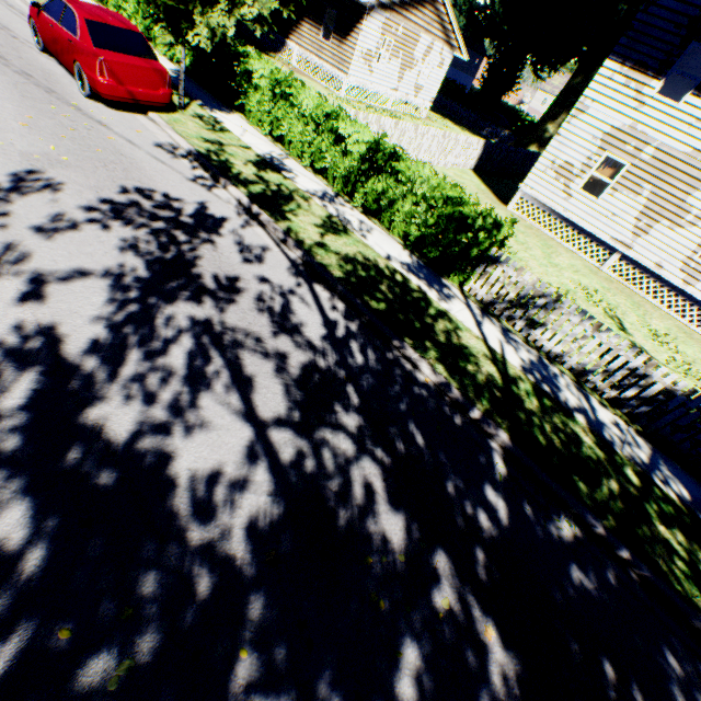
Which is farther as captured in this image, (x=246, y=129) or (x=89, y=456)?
(x=246, y=129)

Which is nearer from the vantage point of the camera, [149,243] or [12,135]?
[149,243]

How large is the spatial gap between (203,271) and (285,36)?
2623 centimetres

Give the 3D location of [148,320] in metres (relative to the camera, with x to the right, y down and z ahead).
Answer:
(-2.75, -0.41, 4.77)

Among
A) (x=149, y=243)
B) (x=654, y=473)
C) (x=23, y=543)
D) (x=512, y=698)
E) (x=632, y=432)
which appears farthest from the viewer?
(x=632, y=432)

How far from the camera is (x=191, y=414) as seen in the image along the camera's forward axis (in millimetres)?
4055

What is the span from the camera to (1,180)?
18.5 ft

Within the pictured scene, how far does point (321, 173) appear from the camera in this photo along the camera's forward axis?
36.7ft

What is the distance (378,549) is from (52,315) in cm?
474

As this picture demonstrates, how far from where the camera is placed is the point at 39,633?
2.51 meters

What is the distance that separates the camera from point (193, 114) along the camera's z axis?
10438 millimetres

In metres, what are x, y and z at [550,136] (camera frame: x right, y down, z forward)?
(17.37, -18.60, 30.45)

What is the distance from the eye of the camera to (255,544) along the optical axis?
3385 millimetres

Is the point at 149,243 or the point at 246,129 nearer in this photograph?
the point at 149,243

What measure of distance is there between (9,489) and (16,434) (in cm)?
54

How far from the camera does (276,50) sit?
83.3 feet

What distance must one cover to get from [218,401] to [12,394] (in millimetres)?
1948

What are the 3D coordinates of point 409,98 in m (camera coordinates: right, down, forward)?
(4.33, -18.64, 25.88)

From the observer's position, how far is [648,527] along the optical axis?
532 cm

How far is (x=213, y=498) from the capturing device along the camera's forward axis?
3527 mm

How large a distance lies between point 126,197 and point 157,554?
6.31m

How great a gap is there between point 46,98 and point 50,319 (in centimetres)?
749

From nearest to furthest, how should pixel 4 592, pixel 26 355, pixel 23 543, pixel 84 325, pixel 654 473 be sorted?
pixel 4 592 < pixel 23 543 < pixel 26 355 < pixel 84 325 < pixel 654 473
